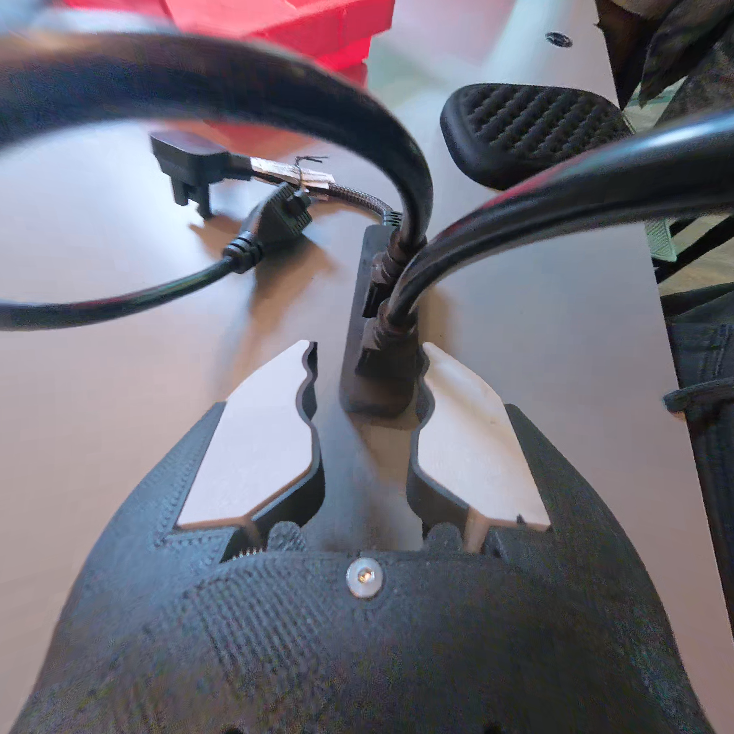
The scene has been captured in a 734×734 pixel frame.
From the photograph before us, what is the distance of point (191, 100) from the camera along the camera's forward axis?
3.8 cm

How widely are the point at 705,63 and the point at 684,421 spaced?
965 mm

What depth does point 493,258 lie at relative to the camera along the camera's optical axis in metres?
0.23

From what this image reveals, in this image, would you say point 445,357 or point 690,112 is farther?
point 690,112

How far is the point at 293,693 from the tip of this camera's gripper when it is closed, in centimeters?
11.7

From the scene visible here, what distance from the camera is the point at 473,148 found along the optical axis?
250mm

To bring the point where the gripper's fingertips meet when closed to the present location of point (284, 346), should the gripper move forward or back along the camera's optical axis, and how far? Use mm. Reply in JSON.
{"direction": "forward", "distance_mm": 38}

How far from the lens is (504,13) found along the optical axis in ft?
1.30

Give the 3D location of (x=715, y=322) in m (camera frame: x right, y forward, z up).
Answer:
(0.248, 0.219, 0.032)

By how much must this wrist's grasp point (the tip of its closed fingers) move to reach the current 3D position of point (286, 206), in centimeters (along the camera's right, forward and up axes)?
(-4.9, 4.5, 8.9)

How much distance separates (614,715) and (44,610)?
19.1 centimetres

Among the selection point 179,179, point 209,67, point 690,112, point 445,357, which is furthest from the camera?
point 690,112

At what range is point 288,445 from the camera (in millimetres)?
78

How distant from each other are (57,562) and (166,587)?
134 mm

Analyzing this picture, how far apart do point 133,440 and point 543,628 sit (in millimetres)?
178

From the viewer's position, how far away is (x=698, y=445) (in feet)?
0.61

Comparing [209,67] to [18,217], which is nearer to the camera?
[209,67]

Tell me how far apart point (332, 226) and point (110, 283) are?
14.4 cm

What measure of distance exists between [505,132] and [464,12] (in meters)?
0.28

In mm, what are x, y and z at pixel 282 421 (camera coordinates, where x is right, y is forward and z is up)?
(-24, 86, -15)

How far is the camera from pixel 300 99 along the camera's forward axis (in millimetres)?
42

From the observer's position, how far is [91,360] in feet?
0.54

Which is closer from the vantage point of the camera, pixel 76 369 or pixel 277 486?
pixel 277 486

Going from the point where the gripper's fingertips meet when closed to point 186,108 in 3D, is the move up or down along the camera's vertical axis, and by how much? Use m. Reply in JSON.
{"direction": "up", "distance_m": 0.024}

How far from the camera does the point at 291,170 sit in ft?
0.69

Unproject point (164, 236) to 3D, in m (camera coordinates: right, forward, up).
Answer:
(-0.133, 0.202, 0.085)

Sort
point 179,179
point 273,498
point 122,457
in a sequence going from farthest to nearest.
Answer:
point 179,179 > point 122,457 > point 273,498
